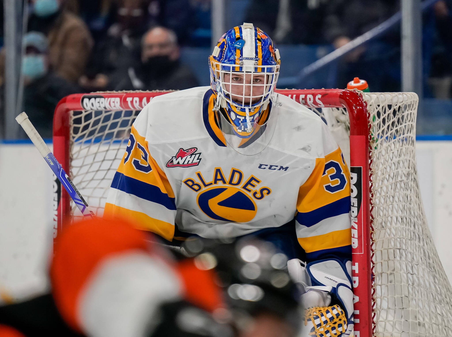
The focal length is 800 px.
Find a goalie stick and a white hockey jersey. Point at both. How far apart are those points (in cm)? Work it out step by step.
Goalie stick: pixel (53, 164), depth ≈ 301.4 cm
White hockey jersey: pixel (229, 178), depth ≈ 280.9 cm
Difference in the image plane ≈ 66.5 cm
Depth difference = 301.4 - 280.9 = 20.5 cm
Total distance = sqrt(difference in the image plane^2 + depth difference^2) = sqrt(66.5^2 + 20.5^2) = 69.6 cm
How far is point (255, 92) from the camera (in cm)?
266.8
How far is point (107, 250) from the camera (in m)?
1.56
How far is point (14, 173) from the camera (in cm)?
422.8
